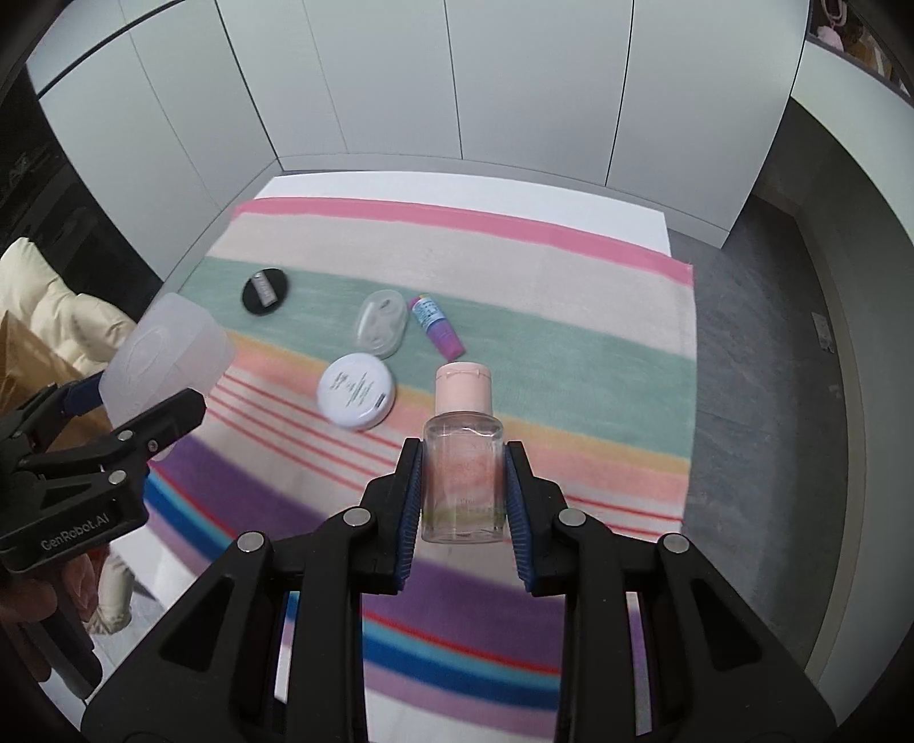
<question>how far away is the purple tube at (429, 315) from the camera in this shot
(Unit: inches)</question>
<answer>10.2 in, roughly.</answer>
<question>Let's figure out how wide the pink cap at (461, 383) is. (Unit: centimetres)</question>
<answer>I'd put it at 1.9 cm.</answer>
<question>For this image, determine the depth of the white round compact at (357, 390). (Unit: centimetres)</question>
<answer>About 23.8 cm from the camera.</answer>
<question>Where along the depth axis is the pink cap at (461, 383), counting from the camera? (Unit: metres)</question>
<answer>Its depth is about 0.117 m.</answer>
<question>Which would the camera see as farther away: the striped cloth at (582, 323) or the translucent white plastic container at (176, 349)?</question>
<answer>the striped cloth</answer>
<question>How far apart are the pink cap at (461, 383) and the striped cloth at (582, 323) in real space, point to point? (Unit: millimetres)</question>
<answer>~182 mm</answer>
